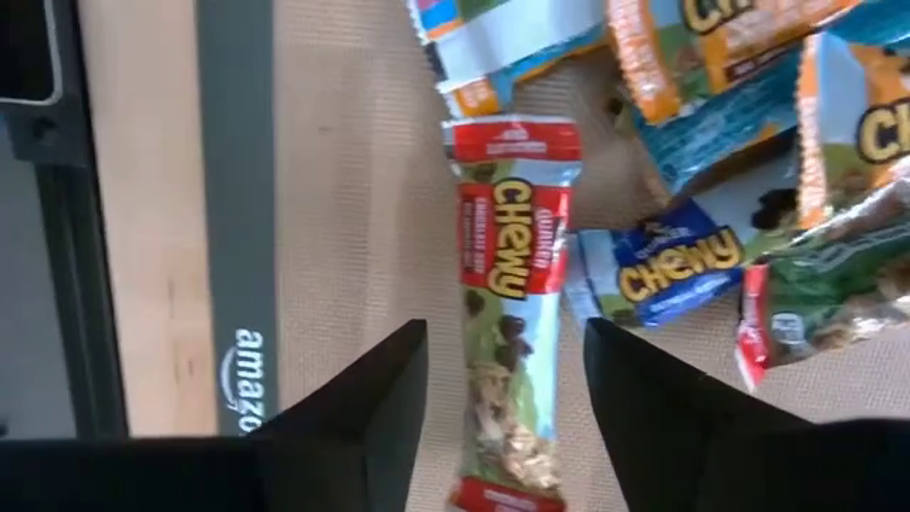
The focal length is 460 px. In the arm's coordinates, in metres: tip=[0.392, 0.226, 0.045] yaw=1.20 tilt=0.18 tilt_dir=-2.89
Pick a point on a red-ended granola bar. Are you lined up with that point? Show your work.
Red-ended granola bar: pixel (505, 306)
Spot straight below the gripper: (505, 312)
Offset right in the picture: about 0.000 m
Offset up in the picture: about 0.001 m
Picture right, in the arm's axes = (cos(yaw), sin(yaw)) = (cos(1.20), sin(1.20)) = (0.362, 0.932)
Picture up, in the arm's axes = (-sin(yaw), cos(yaw)) = (-0.932, 0.362)
Move = offset right * picture right + offset up * picture up = 0.000 * (0.362, 0.932) + 0.001 * (-0.932, 0.362) = (-0.001, 0.000) m
New position = tip + move = (0.392, 0.226) + (-0.001, 0.000) = (0.391, 0.226) m
Length of the move = sqrt((-0.001)^2 + 0.000^2) = 0.001 m
Lined up (within 0.02 m)? 0.001 < 0.02, so yes
